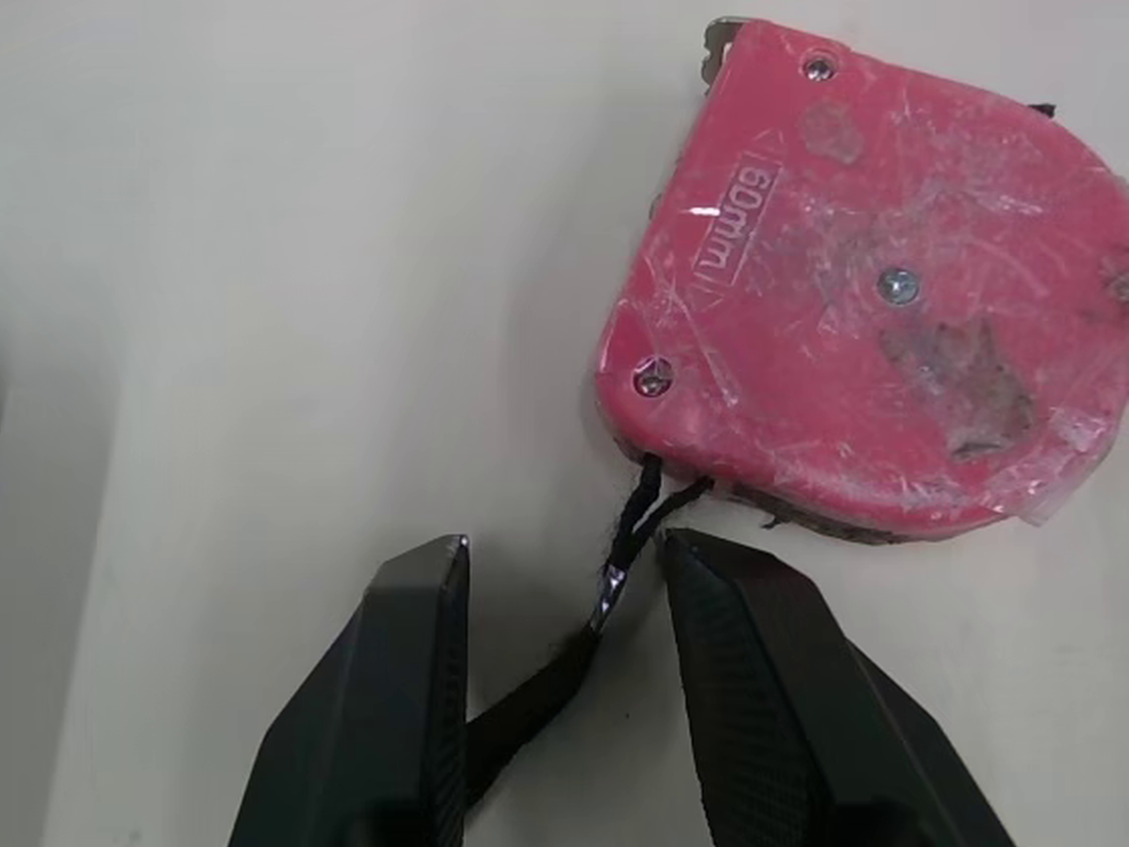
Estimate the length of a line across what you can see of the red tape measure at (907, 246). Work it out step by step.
True span ≈ 5.9 cm
Edge pixels: (812, 519), (964, 85)
Span in the image = √((964 - 812)² + (519 - 85)²) = 460 px
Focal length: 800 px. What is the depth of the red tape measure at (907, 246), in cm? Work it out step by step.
Depth = focal length · true span / span in the image = 800 · 5.9 / 460 = 10.3 cm
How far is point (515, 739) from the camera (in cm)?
9.8
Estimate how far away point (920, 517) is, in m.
0.090
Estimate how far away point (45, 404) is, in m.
0.117
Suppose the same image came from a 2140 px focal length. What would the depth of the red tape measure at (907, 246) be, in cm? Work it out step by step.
Depth = focal length · true span / span in the image = 2140 · 5.9 / 460 = 27.4 cm
